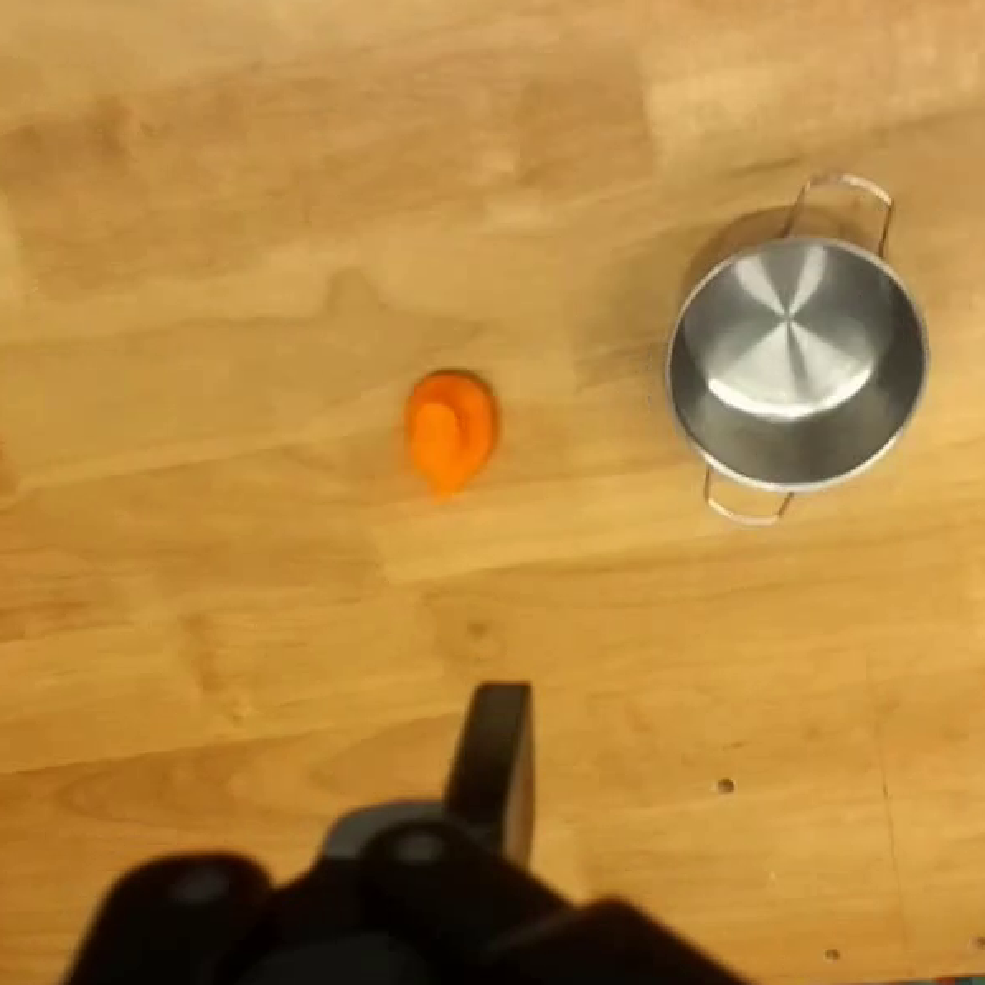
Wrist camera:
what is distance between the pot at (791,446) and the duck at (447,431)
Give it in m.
0.139m
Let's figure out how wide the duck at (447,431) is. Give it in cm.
4.0cm
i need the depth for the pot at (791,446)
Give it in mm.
489mm
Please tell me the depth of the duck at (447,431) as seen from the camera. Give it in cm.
49.0cm
